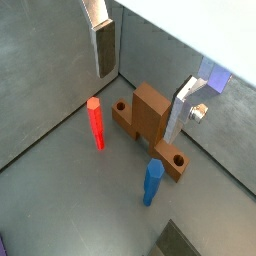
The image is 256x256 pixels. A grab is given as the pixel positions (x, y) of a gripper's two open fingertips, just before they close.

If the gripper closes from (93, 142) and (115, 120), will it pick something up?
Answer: No

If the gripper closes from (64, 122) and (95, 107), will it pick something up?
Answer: No

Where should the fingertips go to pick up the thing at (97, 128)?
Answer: [[84, 122], [107, 116]]

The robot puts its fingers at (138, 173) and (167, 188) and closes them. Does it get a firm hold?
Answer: Yes

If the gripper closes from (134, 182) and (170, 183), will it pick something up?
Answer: Yes

